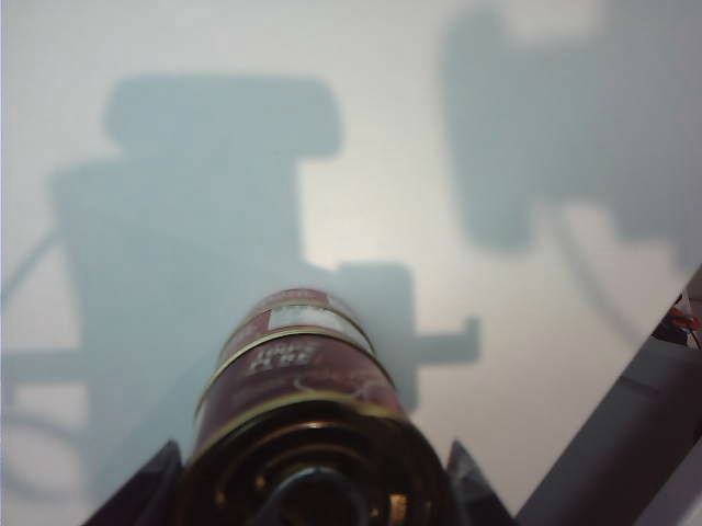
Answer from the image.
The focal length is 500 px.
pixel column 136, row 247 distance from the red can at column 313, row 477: 12.8 cm.
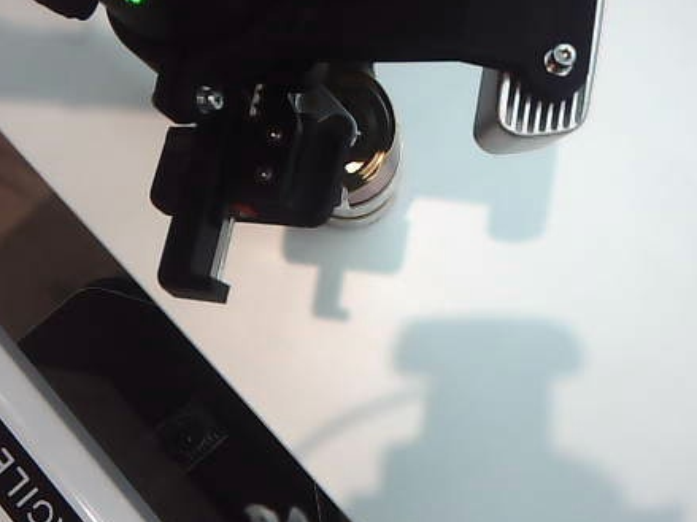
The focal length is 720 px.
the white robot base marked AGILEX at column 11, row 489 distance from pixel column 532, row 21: 35.3 cm.
